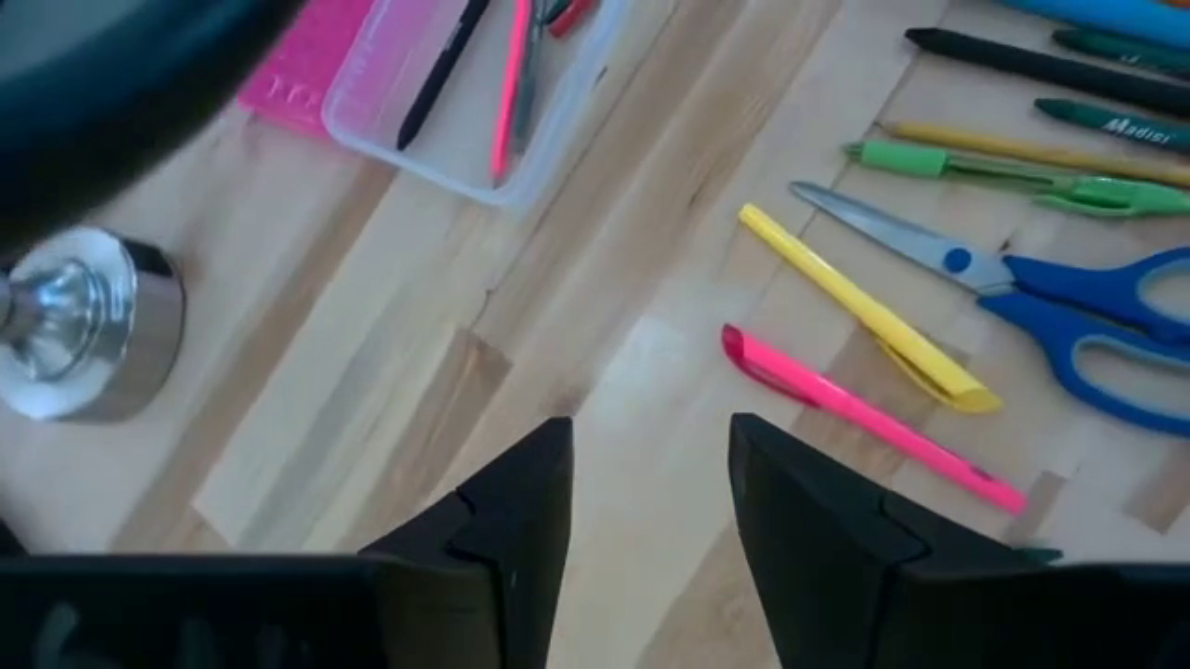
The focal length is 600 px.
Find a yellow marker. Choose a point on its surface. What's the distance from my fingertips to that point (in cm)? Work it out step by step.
Where the fingertips would meet: at (655, 445), depth ≈ 11.0 cm
Yellow marker: at (943, 380), depth ≈ 24.8 cm
Forward = object depth − fingertip depth = 24.8 − 11.0 = 13.8 cm
Right of the fingertips ≈ 13.3 cm
Down from the fingertips ≈ -0.3 cm
Distance = √(forward² + right² + down²) = √(13.8² + 13.3² + (-0.3)²) = 19.2 cm
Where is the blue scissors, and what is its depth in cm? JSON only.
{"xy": [1047, 296], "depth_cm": 24.5}
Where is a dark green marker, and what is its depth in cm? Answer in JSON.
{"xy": [1159, 132], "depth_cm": 24.3}
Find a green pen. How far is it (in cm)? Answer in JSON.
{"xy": [1097, 196], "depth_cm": 24.4}
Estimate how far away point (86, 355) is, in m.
0.359
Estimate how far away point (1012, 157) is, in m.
0.262
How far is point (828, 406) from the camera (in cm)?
26.2
